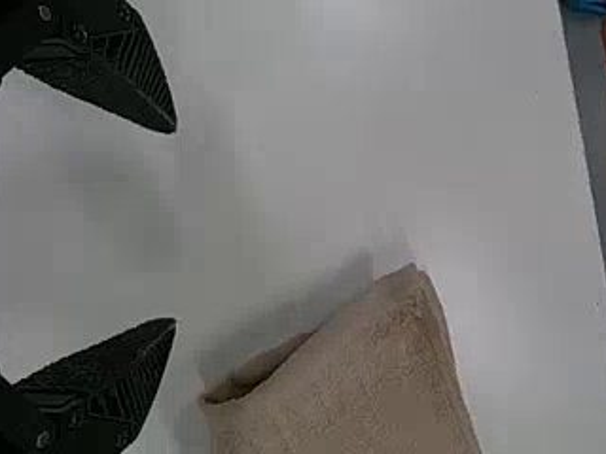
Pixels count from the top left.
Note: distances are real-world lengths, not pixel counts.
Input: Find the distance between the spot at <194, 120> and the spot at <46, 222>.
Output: 0.086m
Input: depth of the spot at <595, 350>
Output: 0.378m
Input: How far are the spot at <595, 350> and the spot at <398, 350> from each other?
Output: 0.259m
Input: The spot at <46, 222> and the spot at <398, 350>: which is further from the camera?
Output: The spot at <398, 350>
